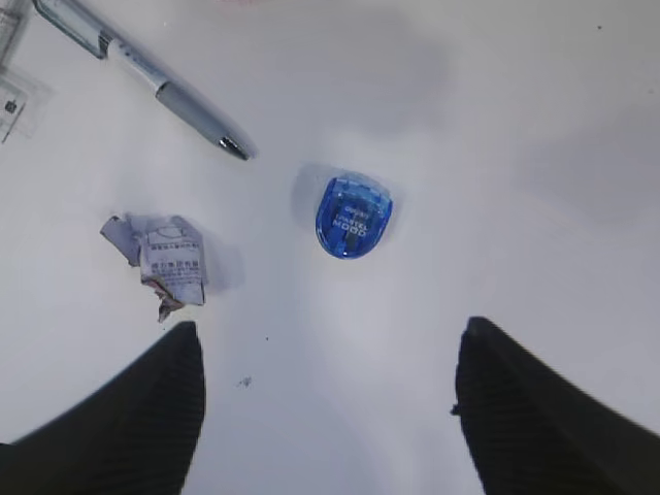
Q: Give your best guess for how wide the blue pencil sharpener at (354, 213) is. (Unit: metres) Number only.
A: 0.03
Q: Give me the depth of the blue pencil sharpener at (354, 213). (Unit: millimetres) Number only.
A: 261
